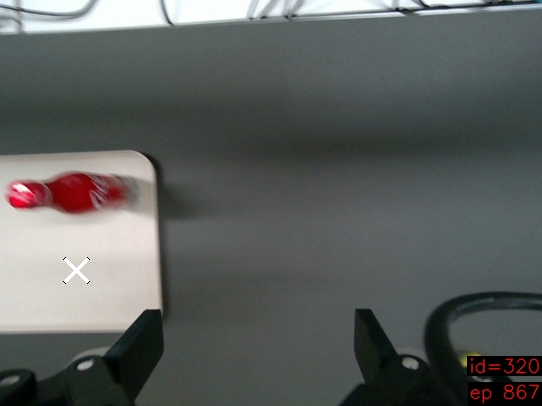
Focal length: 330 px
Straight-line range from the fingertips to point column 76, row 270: 45 cm.
